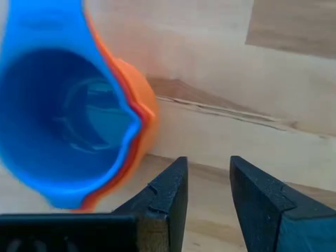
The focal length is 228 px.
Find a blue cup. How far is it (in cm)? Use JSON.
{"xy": [59, 119], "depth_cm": 15.5}
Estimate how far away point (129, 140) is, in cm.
11.3
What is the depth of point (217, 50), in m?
0.153
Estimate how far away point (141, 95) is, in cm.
12.3
